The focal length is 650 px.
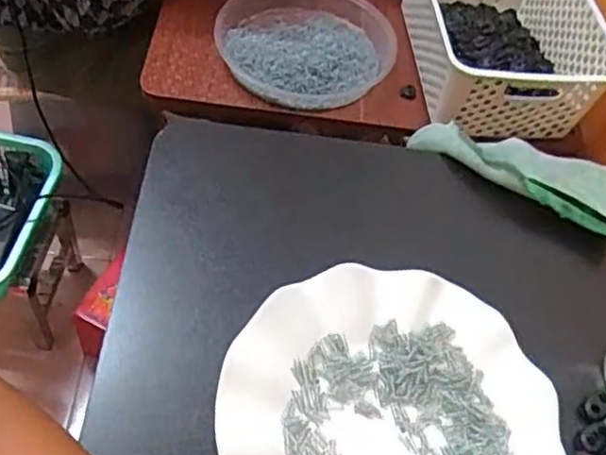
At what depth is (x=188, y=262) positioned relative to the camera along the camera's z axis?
1.414ft

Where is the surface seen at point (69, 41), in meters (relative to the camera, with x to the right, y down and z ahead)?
(-0.379, -0.300, 1.037)

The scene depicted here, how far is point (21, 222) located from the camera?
0.981 metres

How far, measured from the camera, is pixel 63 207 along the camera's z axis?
118.0 cm

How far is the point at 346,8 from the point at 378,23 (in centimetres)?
5.3

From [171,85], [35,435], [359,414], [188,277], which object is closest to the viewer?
[35,435]

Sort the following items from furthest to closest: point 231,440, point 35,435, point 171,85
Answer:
point 171,85 → point 231,440 → point 35,435

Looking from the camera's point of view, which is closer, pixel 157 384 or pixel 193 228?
pixel 157 384

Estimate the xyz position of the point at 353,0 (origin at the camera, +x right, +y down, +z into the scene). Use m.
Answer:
(0.069, -0.326, 0.975)

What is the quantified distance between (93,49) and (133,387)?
82.1cm

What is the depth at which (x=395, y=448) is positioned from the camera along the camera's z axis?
0.361 m

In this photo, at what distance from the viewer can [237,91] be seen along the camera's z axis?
0.873m

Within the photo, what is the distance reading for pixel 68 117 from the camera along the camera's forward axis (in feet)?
3.957

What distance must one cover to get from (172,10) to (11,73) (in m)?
0.385

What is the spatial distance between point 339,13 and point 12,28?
526 mm

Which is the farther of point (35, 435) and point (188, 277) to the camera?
point (188, 277)

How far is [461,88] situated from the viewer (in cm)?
77.8

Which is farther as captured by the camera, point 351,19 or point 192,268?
point 351,19

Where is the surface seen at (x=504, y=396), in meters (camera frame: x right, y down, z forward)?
(0.114, 0.097, 0.379)

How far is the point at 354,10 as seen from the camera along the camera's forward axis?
38.65 inches

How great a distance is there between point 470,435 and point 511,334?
0.211 ft

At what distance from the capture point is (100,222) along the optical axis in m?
1.390

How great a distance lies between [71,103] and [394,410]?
99.2 centimetres
